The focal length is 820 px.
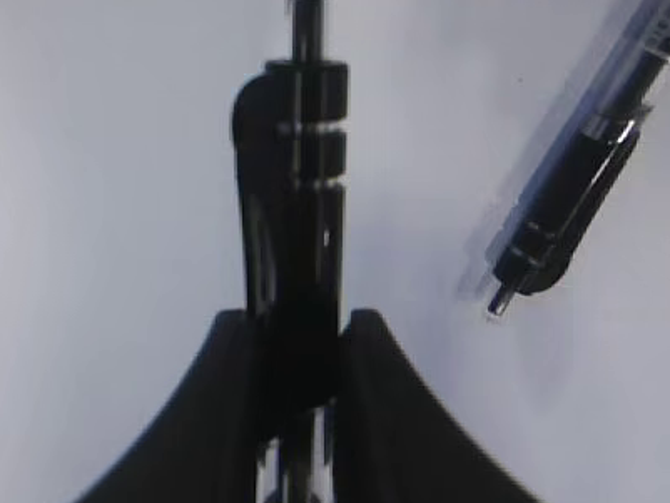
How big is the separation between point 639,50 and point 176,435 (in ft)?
0.517

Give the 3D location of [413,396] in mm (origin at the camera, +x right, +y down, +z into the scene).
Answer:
(9, 16, 94)

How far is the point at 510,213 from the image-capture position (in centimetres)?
21.5

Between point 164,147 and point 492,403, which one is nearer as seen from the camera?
point 164,147

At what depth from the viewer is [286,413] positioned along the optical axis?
114mm

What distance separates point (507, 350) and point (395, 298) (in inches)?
1.37

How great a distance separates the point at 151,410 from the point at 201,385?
140mm

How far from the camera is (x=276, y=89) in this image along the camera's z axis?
10.5cm

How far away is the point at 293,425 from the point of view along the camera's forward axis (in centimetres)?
11.4

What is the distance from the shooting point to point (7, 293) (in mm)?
212

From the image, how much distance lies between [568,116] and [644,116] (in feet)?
0.057

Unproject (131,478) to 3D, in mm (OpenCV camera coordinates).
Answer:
(-19, 21, 78)

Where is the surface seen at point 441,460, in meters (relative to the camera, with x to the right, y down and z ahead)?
(0.010, 0.020, 0.082)

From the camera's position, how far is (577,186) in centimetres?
20.4

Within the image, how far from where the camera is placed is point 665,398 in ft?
0.786

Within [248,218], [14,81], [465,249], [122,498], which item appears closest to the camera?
[122,498]

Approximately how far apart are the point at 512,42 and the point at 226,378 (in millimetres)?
133

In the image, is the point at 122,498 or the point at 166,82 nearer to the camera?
the point at 122,498

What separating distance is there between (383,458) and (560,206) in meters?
0.137

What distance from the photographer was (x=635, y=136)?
203mm

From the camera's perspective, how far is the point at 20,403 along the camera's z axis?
22.4 cm

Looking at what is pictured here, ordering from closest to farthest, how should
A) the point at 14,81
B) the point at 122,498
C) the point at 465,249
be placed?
the point at 122,498 → the point at 14,81 → the point at 465,249

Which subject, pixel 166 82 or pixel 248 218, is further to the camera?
pixel 166 82
